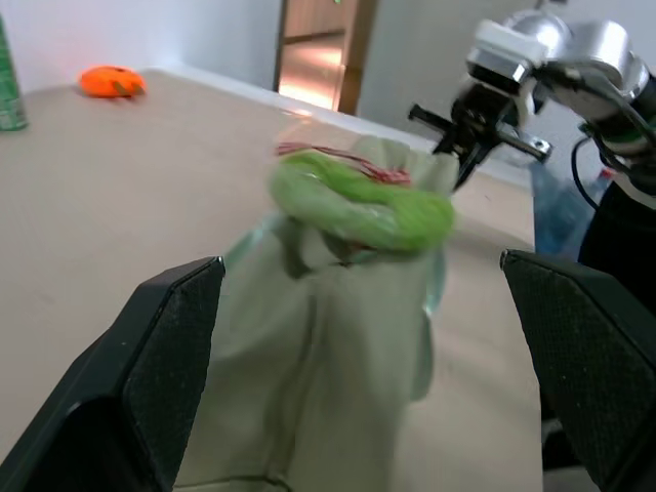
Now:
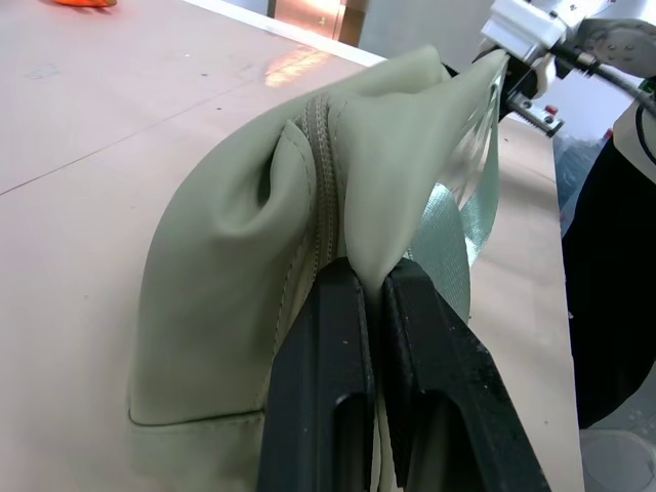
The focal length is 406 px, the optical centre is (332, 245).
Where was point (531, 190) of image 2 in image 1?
[510, 245]
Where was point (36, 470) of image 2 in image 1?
out of view
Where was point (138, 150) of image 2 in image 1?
[166, 228]
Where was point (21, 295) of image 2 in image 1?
hidden
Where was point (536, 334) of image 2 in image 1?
[507, 380]
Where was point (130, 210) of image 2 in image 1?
hidden
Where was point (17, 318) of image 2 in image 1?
hidden
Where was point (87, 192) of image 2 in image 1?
[127, 268]
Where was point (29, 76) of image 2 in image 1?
[74, 165]
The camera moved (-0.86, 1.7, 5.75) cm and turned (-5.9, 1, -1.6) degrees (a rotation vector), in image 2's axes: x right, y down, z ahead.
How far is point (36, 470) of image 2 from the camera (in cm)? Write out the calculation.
Match in image 1: out of view, so can't triangulate
Depth ≈ 15.0 cm
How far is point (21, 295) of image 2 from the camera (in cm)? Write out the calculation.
Match in image 1: hidden, so can't triangulate
Depth ≈ 20.4 cm
